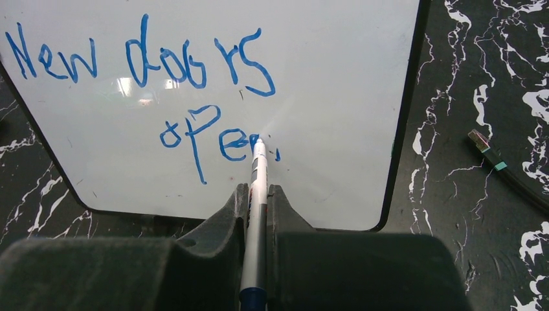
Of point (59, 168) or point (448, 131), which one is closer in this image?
point (59, 168)

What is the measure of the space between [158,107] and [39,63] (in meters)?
0.094

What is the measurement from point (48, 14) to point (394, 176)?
0.266m

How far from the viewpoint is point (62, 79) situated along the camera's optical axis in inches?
8.24

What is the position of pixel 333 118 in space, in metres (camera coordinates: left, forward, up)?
(-0.040, 0.192, 0.027)

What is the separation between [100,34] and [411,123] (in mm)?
290

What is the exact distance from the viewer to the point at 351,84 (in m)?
0.178

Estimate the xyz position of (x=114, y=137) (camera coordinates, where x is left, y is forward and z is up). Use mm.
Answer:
(133, 231, 17)

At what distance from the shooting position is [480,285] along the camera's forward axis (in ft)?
0.765

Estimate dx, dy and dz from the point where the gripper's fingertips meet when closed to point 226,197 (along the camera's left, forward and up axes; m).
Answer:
(0.034, 0.097, -0.016)

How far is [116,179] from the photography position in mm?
256

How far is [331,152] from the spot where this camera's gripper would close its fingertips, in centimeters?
7.9

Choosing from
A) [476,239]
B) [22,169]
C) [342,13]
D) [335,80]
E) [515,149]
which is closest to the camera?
[342,13]

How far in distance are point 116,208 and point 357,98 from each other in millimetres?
250

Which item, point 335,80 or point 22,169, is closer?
point 335,80

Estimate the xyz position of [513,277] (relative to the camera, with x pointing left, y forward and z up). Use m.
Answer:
(-0.199, 0.232, -0.099)

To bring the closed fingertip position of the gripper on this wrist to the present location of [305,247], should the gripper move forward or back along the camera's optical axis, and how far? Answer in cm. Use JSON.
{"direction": "back", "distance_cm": 11.7}

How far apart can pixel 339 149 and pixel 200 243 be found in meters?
0.150

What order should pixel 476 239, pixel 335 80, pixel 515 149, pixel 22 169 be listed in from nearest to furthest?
pixel 335 80, pixel 476 239, pixel 515 149, pixel 22 169

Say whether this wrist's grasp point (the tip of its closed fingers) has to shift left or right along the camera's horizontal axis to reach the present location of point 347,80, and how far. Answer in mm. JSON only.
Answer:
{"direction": "right", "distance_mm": 54}

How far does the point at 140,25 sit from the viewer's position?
0.586 feet

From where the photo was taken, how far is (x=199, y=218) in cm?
26.6

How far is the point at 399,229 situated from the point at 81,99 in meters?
0.292

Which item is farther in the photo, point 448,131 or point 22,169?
point 22,169

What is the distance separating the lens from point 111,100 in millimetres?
212

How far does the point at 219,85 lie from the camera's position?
0.629ft

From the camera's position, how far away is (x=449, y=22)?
0.345 metres
